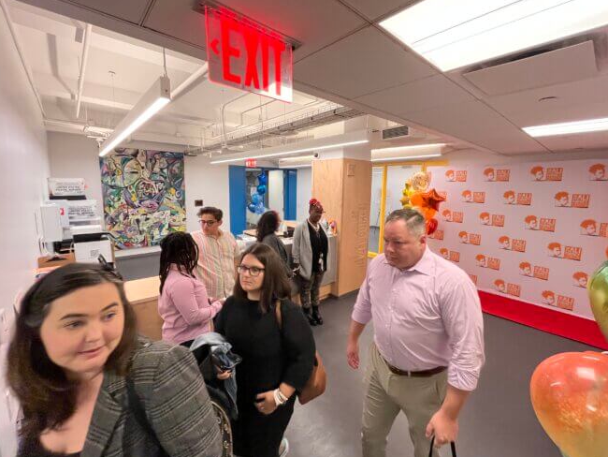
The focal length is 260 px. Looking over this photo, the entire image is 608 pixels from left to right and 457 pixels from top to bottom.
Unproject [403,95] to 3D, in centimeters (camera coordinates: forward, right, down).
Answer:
(168, 66, -88)

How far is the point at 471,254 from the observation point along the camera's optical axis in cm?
452

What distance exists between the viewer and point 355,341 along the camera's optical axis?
5.89 ft

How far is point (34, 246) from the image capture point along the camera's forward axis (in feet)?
9.04

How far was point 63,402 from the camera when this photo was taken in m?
0.65

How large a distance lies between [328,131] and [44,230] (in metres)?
4.78

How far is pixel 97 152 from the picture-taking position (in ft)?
21.2

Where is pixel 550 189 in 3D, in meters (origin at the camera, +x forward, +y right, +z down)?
(3.67, 3.58, -0.57)

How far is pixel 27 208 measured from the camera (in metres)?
2.50

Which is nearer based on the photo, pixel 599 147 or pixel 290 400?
pixel 290 400

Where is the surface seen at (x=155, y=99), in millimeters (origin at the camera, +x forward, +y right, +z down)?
(2182, -1251, -1093)

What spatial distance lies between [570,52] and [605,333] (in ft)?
3.72

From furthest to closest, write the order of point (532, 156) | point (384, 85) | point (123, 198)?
point (123, 198), point (532, 156), point (384, 85)

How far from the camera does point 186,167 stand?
7935 millimetres

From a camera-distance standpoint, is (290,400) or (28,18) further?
(28,18)

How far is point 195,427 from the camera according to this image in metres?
0.78

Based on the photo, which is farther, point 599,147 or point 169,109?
point 169,109

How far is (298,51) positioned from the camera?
116 centimetres

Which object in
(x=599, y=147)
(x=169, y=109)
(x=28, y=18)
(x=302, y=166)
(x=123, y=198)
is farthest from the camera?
(x=302, y=166)

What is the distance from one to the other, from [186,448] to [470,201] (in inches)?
199

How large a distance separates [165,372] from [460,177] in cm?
515

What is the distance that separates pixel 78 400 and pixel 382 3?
1.45 m

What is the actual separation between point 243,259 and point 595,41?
71.3 inches
